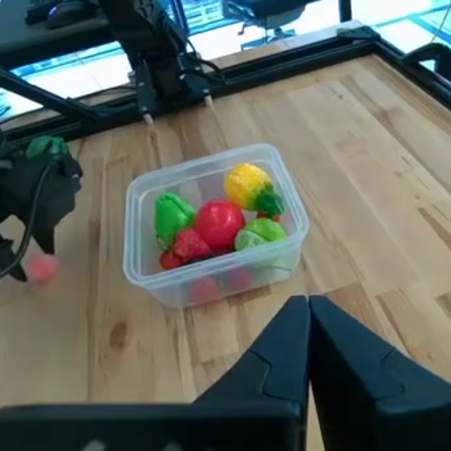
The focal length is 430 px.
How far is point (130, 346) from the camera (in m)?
0.393
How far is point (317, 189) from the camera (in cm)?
51.2
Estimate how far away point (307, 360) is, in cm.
7.4
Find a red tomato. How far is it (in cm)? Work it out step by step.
Location: (219, 219)
Edge pixels: (207, 243), (230, 202)
Size in pixels = √((230 - 207)² + (243 - 202)²) = 47 px
Physical size ≈ 4.9 cm
Distance from the camera = focal length · physical size / size in pixels = 430 · 4.9 / 47 = 44.8 cm
